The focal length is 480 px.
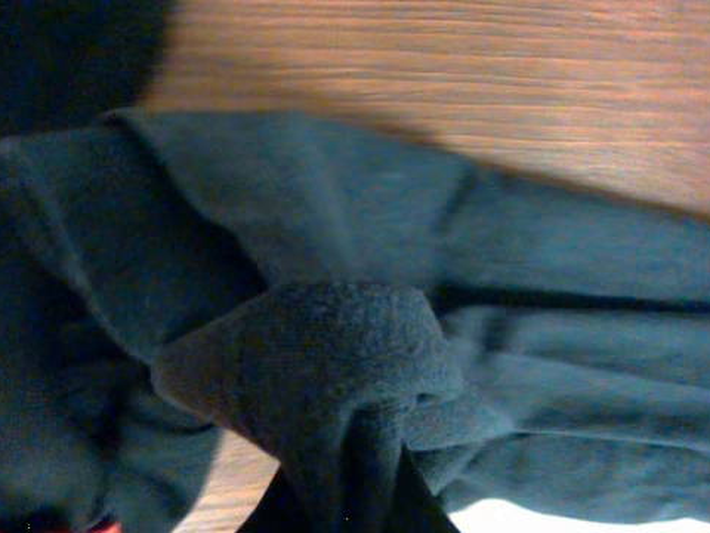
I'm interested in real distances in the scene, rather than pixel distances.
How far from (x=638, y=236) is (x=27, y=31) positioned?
0.798 ft

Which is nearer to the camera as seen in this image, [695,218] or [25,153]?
[25,153]

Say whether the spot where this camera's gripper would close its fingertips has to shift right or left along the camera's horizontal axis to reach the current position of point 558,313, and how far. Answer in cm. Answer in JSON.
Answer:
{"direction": "right", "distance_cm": 9.0}

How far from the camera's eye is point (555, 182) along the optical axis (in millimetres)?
201

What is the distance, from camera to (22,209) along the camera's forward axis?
6.23 inches

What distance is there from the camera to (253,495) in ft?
0.702

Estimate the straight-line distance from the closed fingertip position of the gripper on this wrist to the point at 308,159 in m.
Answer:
0.110

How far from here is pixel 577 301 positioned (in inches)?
8.34

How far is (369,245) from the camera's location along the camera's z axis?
7.51 inches

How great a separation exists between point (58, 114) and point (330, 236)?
0.332ft

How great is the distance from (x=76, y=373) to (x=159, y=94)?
4.07 inches

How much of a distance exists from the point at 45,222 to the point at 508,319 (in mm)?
179

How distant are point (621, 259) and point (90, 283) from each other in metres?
0.211

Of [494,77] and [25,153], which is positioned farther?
[494,77]

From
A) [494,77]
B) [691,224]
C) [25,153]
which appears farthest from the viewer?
[691,224]

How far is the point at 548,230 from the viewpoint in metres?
0.200

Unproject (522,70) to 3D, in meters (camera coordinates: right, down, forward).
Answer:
(0.066, -0.077, 0.188)

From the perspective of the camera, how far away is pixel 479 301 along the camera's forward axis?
207 millimetres

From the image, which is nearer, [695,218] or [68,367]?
[68,367]

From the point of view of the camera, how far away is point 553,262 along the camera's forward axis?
0.674 ft

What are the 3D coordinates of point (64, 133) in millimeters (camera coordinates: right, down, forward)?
(-97, -44, 159)

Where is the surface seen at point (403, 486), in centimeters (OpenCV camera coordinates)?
(0.6, 3.0, 6.5)

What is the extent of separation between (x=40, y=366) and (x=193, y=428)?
0.056 m

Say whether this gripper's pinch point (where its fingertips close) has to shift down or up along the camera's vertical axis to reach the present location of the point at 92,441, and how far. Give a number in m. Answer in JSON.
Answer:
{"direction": "down", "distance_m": 0.030}

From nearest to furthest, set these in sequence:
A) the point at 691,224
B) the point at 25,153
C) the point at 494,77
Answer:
1. the point at 25,153
2. the point at 494,77
3. the point at 691,224

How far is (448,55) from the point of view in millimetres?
183

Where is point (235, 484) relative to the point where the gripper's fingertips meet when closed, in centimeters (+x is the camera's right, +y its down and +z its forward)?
(-5.1, 6.3, 11.6)
